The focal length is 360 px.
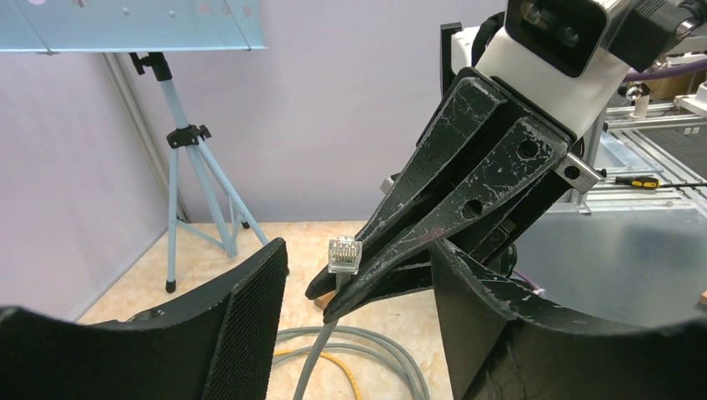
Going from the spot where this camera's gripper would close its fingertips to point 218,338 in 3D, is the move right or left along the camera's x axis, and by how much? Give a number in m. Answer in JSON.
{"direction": "left", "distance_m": 0.030}

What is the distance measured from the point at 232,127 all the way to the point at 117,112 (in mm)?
268

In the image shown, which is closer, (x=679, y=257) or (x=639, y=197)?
(x=679, y=257)

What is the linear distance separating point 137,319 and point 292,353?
54.6 cm

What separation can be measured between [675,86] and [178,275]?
5.201 feet

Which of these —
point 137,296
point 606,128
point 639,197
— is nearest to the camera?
point 137,296

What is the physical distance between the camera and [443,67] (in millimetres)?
496

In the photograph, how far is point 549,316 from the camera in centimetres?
7.0

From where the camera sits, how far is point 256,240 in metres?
0.85

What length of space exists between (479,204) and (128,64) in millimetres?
935

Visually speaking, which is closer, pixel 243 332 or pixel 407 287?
pixel 243 332

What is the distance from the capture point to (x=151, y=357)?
52 millimetres

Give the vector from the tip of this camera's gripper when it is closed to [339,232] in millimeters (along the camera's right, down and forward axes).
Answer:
(-45, 55, 692)

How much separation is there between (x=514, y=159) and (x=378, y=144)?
0.69 meters

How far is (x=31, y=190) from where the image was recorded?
2.144 ft

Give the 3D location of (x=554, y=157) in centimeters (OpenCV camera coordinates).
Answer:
(7.6, -1.7, 14.0)

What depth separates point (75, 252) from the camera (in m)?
0.73

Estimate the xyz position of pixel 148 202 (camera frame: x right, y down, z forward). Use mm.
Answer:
(-546, 5, 928)

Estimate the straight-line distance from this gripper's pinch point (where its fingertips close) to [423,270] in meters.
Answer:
0.06

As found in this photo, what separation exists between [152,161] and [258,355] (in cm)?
97.0

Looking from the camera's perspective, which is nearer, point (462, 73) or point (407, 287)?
point (462, 73)

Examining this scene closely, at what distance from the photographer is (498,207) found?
0.16 m

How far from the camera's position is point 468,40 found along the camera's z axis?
1.404 ft

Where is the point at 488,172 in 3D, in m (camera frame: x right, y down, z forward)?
(0.054, -0.011, 0.151)

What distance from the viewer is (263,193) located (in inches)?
36.82

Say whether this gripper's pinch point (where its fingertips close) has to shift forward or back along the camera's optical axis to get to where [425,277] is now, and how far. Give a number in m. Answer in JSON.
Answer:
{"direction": "forward", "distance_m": 0.044}

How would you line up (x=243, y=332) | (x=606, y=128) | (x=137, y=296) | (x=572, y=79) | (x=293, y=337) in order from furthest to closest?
(x=606, y=128)
(x=137, y=296)
(x=293, y=337)
(x=572, y=79)
(x=243, y=332)
